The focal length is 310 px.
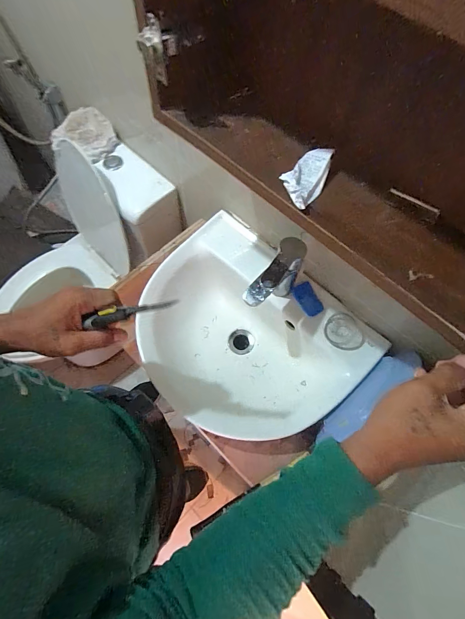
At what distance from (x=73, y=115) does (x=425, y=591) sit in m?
1.171

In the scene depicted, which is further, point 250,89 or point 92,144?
point 92,144

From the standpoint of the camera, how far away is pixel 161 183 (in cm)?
82.4

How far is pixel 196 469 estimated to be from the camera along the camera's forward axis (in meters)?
1.196

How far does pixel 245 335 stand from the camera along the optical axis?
75.5 centimetres

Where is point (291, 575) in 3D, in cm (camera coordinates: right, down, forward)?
(5.0, 22.6, 26.7)

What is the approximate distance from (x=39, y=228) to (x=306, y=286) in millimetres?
1208

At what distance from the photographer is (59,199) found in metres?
1.444

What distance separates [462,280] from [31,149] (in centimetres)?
171.1

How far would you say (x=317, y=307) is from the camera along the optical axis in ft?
2.153

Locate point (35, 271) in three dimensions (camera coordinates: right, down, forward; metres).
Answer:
(-0.646, -0.123, 1.029)

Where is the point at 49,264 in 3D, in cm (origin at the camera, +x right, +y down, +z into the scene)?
(-61.6, -15.2, 105.7)

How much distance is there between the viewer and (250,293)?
0.555 m

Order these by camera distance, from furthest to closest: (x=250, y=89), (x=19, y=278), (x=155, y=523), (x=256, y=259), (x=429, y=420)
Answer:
(x=19, y=278), (x=256, y=259), (x=250, y=89), (x=155, y=523), (x=429, y=420)

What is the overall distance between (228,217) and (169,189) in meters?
0.212

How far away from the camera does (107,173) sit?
0.838m

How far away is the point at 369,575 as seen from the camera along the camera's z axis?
1.355ft

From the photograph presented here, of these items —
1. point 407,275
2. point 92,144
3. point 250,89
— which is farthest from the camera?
point 92,144

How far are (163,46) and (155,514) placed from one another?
0.580m

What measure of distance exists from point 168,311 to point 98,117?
0.578 meters

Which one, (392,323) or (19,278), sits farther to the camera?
(19,278)

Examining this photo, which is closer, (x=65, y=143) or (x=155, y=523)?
(x=155, y=523)

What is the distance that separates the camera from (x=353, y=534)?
0.383 m
